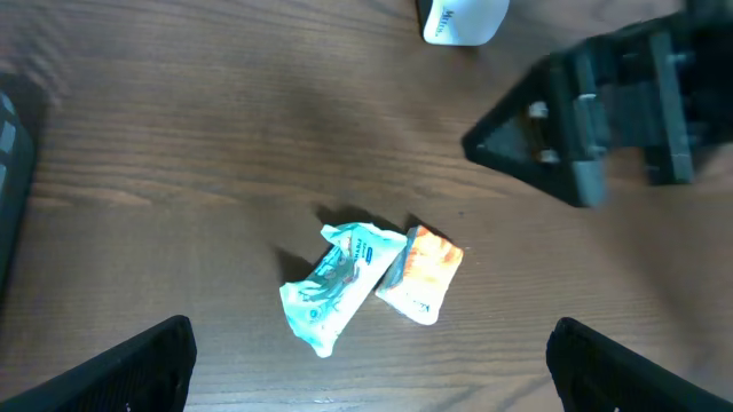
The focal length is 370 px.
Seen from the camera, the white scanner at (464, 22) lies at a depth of 40.5 centimetres.
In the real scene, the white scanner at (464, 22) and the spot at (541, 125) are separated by 28.9 centimetres, point to point.
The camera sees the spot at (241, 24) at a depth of 38.6 centimetres.
